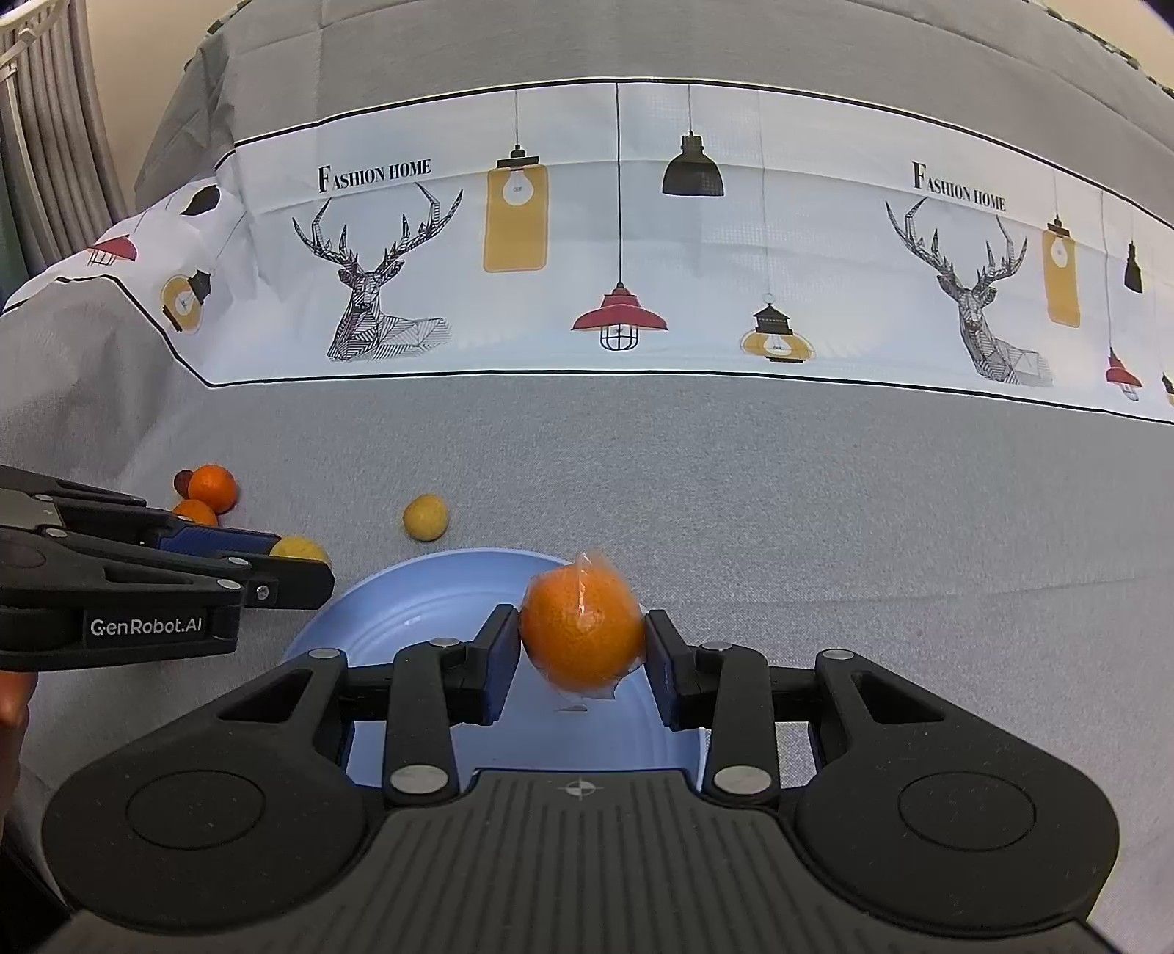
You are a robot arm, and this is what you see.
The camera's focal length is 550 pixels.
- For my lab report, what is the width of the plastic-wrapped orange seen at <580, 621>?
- 31 millimetres.
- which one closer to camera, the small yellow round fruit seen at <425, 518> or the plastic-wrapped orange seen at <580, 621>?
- The plastic-wrapped orange.
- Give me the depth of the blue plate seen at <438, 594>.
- 276 millimetres.
